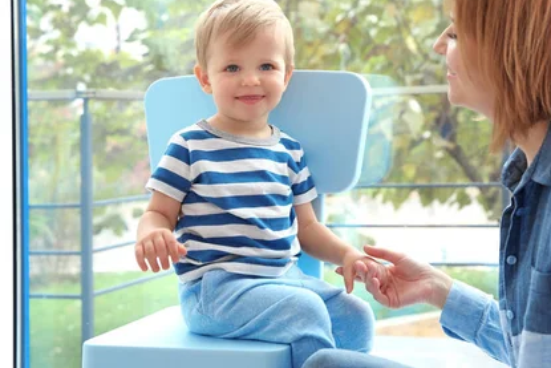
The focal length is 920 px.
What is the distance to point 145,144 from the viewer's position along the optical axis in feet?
5.67

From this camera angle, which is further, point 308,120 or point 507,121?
point 308,120

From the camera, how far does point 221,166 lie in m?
1.22

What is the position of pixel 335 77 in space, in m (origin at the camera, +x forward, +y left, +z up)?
(1.32, -0.09, 0.15)

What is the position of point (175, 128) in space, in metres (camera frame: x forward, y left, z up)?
(1.37, 0.15, 0.08)

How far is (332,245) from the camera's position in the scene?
126 cm

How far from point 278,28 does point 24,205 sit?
767 millimetres

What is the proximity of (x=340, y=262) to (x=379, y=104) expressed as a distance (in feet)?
1.40

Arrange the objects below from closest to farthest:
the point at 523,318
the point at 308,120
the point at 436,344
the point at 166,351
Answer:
1. the point at 523,318
2. the point at 166,351
3. the point at 308,120
4. the point at 436,344

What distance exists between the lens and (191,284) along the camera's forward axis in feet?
3.90

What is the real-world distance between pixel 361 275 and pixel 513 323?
0.33 meters

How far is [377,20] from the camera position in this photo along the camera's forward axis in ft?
5.20

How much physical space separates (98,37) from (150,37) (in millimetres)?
113

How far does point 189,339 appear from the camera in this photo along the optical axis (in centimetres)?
112

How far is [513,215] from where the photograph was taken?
2.78 ft

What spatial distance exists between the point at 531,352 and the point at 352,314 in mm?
432

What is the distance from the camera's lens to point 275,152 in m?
1.26

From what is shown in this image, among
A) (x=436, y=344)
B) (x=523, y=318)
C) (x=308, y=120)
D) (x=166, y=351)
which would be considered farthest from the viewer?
(x=436, y=344)

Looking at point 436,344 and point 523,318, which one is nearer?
point 523,318

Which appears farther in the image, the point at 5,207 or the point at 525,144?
the point at 5,207

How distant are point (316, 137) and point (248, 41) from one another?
186 mm

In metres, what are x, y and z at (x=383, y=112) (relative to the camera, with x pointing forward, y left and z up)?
(1.58, -0.18, 0.12)

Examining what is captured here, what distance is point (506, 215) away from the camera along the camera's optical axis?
0.86 metres
